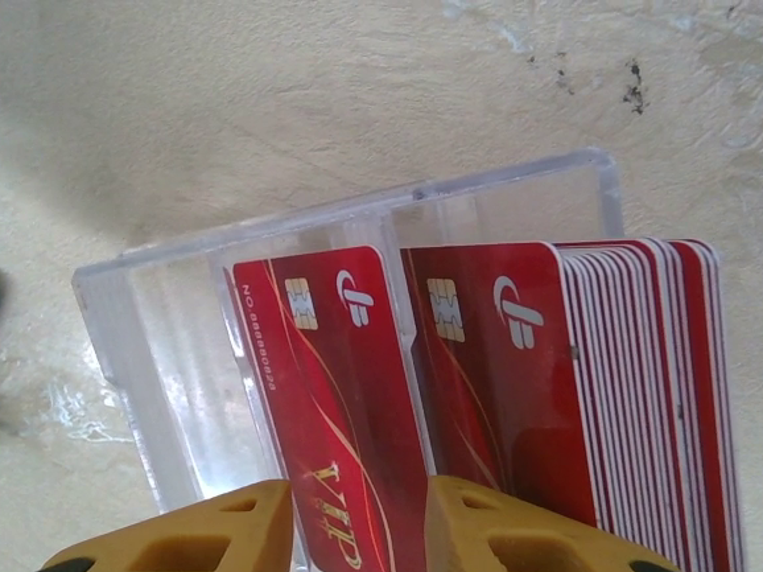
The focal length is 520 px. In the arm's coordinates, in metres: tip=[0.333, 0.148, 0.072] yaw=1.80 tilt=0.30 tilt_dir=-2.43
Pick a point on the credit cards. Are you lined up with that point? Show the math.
Credit cards: pixel (328, 424)
Going straight down, the gripper lands at: (368, 473)
Error right in the image ≈ -0.010 m
Error up in the image ≈ 0.005 m
Image right, in the arm's axes = (cos(yaw), sin(yaw)) = (cos(1.80), sin(1.80)) = (-0.227, 0.974)
Image up, in the arm's axes = (-sin(yaw), cos(yaw)) = (-0.974, -0.227)
Move = error right × image right + error up × image up = -0.010 × (-0.227, 0.974) + 0.005 × (-0.974, -0.227) = (-0.003, -0.011) m
Goal = tip + move = (0.333, 0.148) + (-0.003, -0.011) = (0.330, 0.137) m
Distance to move = √((-0.003)² + (-0.011)²) = 0.011 m
Lined up (within 0.02 m)? 0.011 < 0.02, so yes
